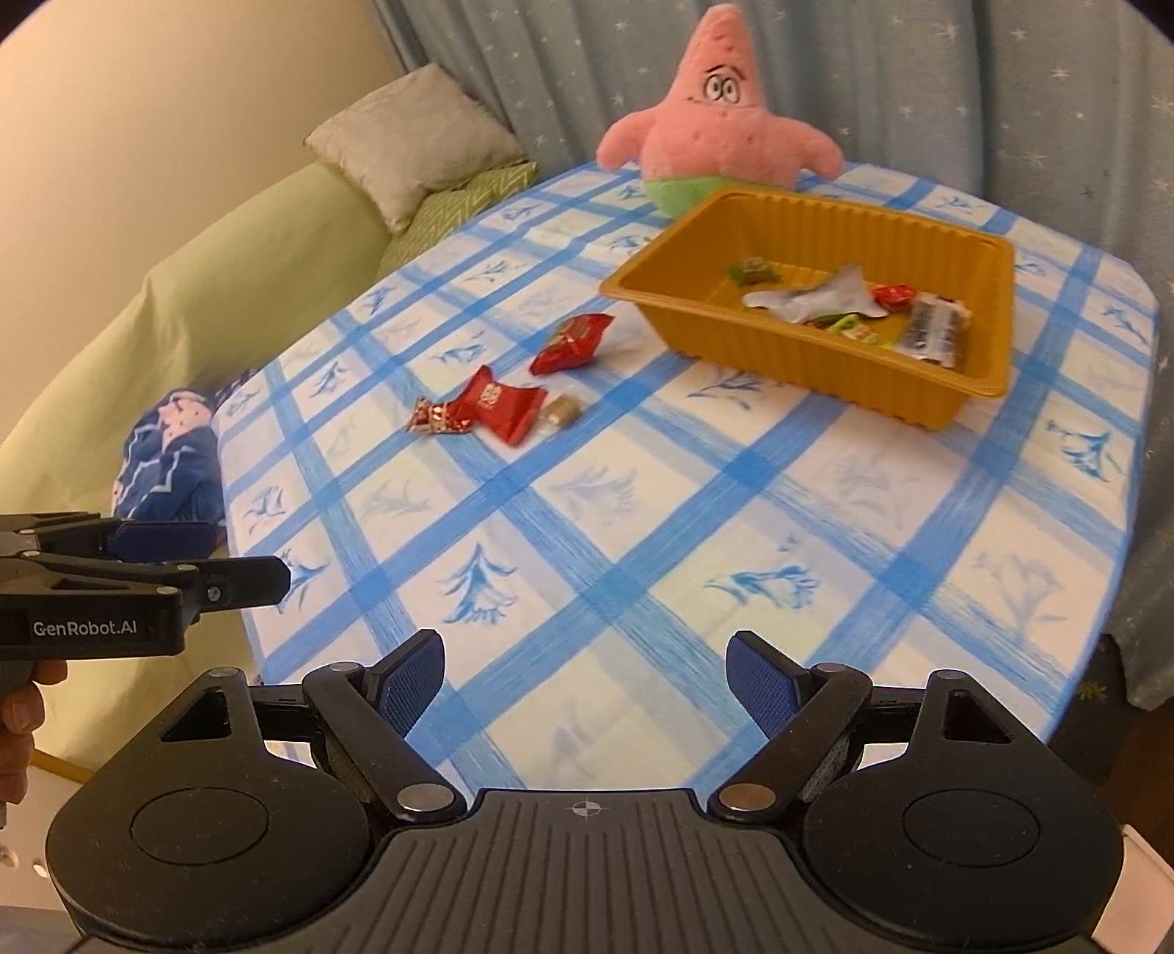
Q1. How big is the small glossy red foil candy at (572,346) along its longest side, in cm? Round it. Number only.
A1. 6

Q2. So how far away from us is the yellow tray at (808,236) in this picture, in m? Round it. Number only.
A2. 0.41

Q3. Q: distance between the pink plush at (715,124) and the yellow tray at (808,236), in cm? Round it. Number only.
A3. 14

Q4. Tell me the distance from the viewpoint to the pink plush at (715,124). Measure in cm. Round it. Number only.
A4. 42

